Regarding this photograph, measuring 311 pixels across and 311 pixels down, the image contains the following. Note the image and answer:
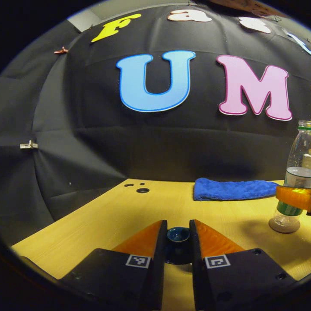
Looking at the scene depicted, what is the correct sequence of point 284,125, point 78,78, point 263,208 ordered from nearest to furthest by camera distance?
point 263,208 < point 284,125 < point 78,78

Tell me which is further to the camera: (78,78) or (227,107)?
(78,78)

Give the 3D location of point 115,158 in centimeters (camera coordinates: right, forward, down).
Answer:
(-19.4, 63.5, 1.5)

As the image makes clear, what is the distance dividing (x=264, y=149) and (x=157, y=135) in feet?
1.448

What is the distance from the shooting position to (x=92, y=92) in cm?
52.7

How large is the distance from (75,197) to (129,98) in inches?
24.10

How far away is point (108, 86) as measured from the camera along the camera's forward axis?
0.502 m

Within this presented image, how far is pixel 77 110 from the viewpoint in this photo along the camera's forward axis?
57.1 cm

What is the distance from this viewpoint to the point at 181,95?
44.9 centimetres

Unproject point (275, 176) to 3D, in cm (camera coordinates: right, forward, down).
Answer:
(53.6, 43.4, 10.9)

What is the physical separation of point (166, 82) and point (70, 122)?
0.511 m

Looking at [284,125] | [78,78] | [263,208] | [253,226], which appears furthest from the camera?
[78,78]

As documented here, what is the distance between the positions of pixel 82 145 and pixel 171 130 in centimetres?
45.4

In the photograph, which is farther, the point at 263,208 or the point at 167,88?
the point at 167,88

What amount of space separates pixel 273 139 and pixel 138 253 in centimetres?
59.3

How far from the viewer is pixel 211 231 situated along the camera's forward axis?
0.103 meters

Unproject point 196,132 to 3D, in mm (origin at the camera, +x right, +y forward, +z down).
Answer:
(149, 483, -96)

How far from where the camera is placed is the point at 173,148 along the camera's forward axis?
1.754 ft

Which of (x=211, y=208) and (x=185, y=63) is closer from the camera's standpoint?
(x=211, y=208)

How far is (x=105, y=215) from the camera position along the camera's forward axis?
347 millimetres

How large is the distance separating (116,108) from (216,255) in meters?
0.593

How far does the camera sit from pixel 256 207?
30.2 centimetres

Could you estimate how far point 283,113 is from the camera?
0.334 meters
